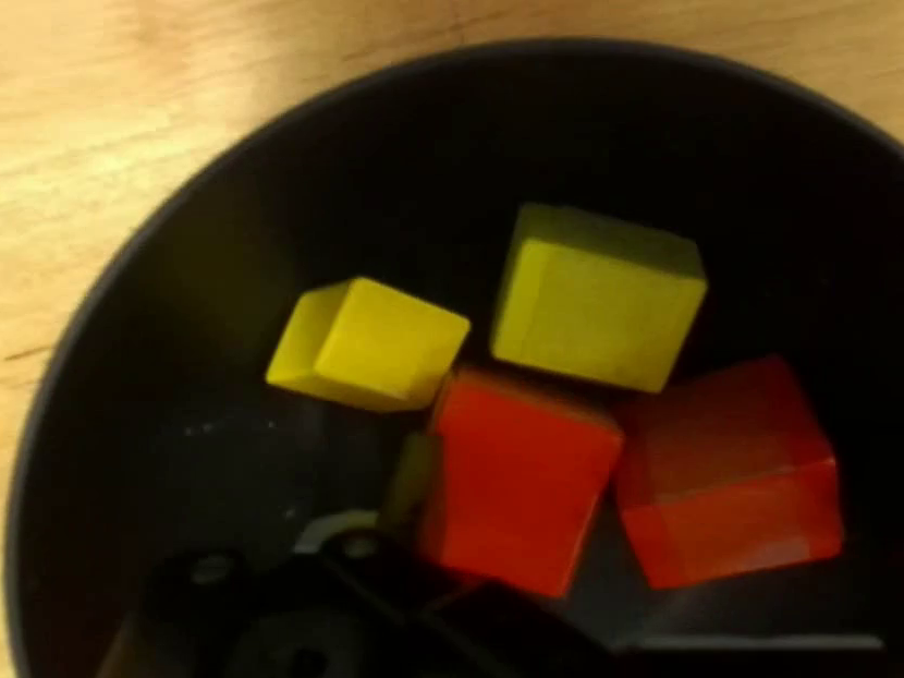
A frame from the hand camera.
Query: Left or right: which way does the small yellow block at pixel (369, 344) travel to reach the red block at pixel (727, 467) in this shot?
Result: right
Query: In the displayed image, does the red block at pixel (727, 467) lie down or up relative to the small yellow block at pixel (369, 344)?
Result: down
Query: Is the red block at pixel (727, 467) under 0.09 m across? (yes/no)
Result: yes
